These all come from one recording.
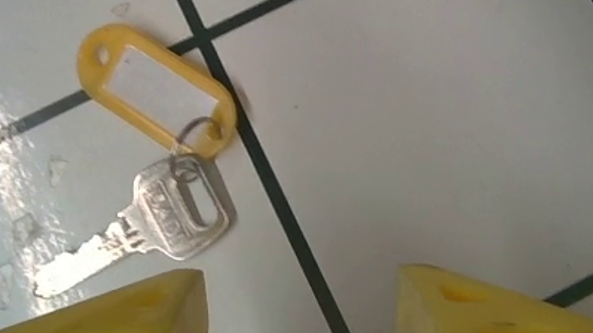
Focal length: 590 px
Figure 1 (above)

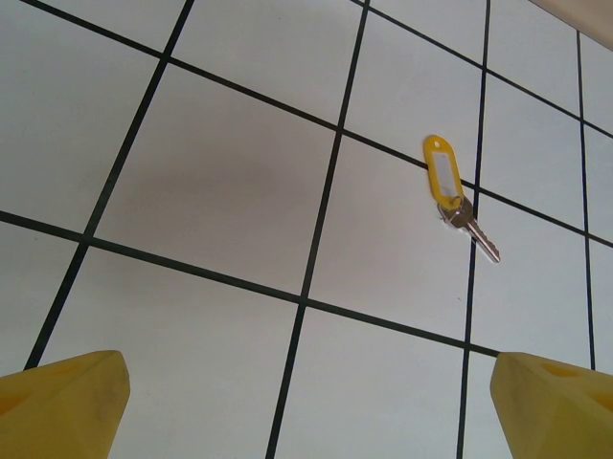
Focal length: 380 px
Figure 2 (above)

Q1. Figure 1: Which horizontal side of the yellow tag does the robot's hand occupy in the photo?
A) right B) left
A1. A

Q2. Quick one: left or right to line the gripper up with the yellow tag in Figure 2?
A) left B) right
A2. B

